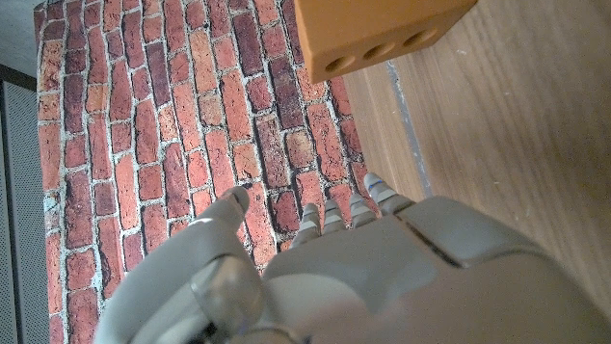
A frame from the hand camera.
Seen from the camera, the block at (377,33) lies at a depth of thirteen centimetres.
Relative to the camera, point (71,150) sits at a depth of fifty-eight centimetres.
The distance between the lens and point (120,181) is fifty-six centimetres.
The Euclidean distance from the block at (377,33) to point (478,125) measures nine centimetres.
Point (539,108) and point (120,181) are seventy-six centimetres apart.
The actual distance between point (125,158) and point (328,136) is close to fifty-five centimetres.
